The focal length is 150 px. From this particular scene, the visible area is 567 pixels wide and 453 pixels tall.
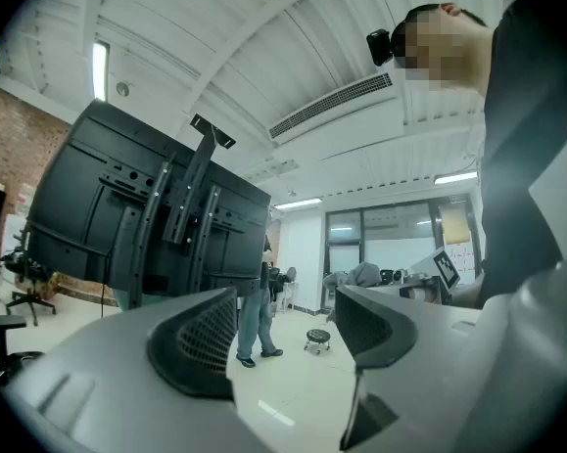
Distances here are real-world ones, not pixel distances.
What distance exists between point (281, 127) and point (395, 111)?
1214mm

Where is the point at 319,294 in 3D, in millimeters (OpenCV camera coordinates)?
(902, 1711, 3522)

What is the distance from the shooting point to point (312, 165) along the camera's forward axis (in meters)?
2.399

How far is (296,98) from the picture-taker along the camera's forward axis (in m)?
1.329

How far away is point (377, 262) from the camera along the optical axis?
3.034 metres

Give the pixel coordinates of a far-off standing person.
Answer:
(253,312)

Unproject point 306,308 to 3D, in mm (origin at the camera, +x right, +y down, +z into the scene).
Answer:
(558, 2079, 3475)

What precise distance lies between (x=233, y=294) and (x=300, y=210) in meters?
4.455

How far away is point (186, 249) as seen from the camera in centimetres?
57.9

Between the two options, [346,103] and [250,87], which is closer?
[346,103]

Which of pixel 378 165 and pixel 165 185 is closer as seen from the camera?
pixel 165 185

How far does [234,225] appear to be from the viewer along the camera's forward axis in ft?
2.381

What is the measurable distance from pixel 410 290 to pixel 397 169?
3.087m

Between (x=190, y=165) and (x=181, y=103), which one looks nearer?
(x=190, y=165)

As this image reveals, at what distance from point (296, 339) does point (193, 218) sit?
243.7 centimetres

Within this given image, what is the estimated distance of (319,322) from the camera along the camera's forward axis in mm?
2847

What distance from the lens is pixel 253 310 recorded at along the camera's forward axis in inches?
54.64

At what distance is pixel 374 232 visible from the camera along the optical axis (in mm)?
3243
